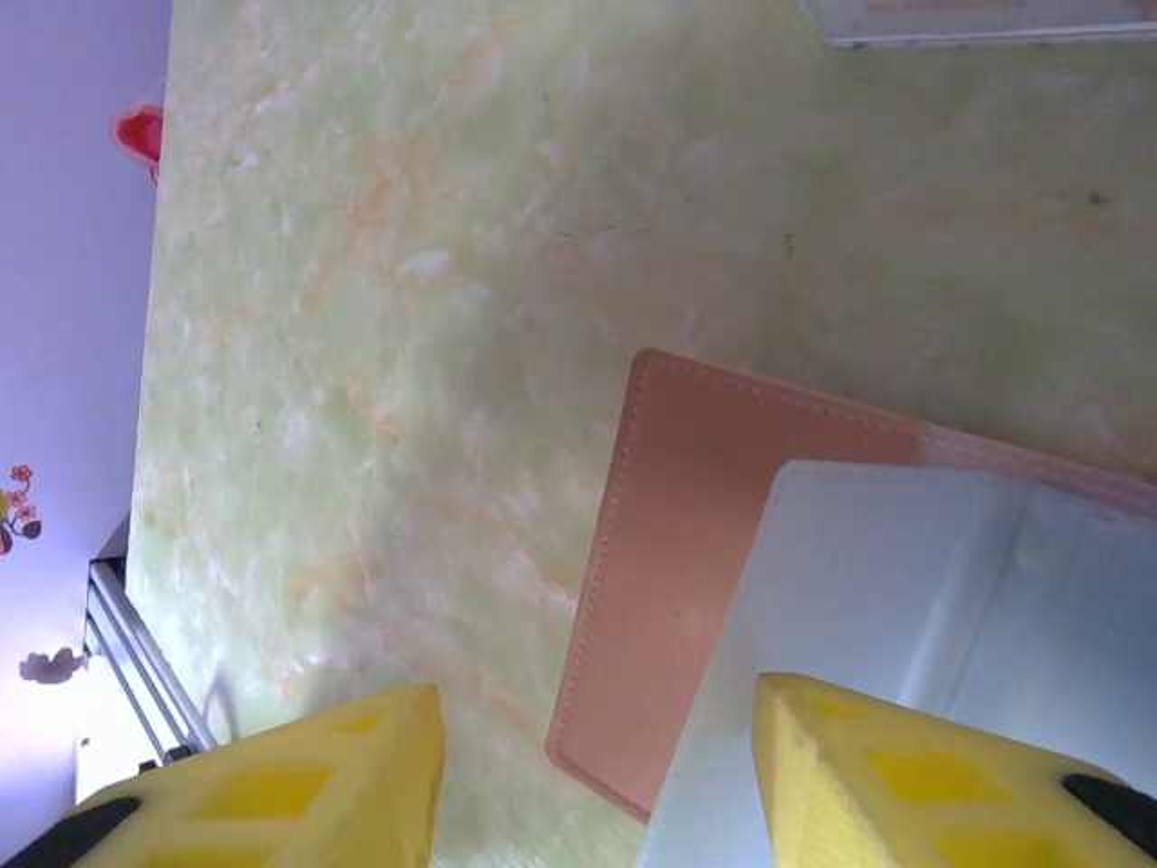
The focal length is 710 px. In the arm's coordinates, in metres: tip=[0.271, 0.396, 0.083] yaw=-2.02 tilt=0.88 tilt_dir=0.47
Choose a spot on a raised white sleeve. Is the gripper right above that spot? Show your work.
Raised white sleeve: pixel (904, 597)
Where the gripper would land: (748, 655)
Error right in the image ≈ 0.021 m
Error up in the image ≈ 0.010 m
Image right, in the arm's axes = (cos(yaw), sin(yaw)) = (cos(-2.02), sin(-2.02)) = (-0.434, -0.901)
Image up, in the arm's axes = (-sin(yaw), cos(yaw)) = (0.901, -0.434)
Move = error right · image right + error up · image up = 0.021 · (-0.434, -0.901) + 0.010 · (0.901, -0.434) = (0.000, -0.023) m
Goal = tip + move = (0.271, 0.396) + (0.000, -0.023) = (0.271, 0.373) m
Length of the move = √(0.000² + (-0.023)²) = 0.023 m
Lined up (within 0.02 m)? 0.023 ≥ 0.02, so no
